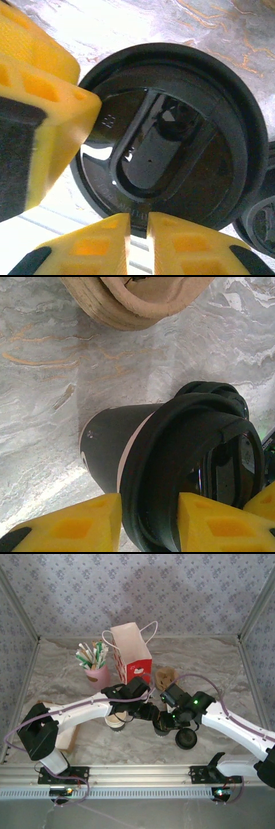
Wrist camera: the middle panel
sideways move needed to align with the cup at x=105, y=447? Answer in a sentence.
To be in line with the cup at x=105, y=447, the fingertips should slide 26 mm to the left.

How far forward until the jaws are level with the cup at x=105, y=447? Answer in a sentence.
Measured along the approach axis, the fingertips are short of the cup at x=105, y=447 by 47 mm.

